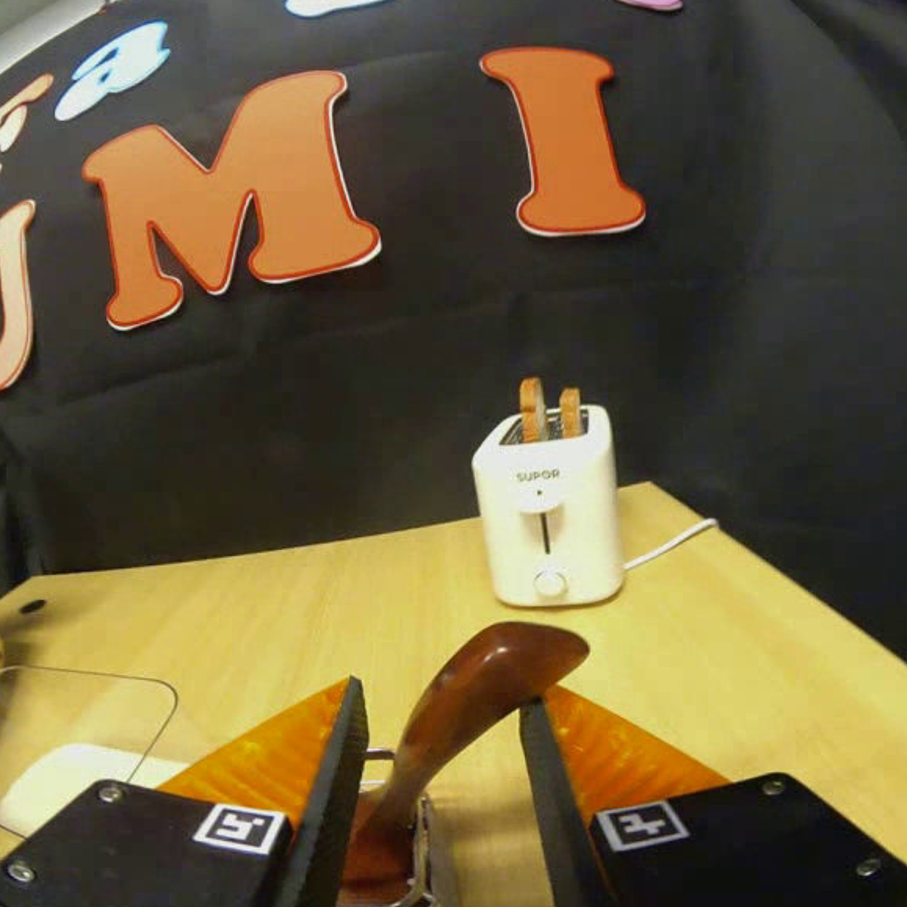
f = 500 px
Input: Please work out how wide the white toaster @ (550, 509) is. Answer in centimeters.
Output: Approximately 11.7 cm.
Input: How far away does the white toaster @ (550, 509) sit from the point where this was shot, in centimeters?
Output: I'd estimate 39.3 cm.
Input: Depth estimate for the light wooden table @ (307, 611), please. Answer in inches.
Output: Looks like 19.9 in.
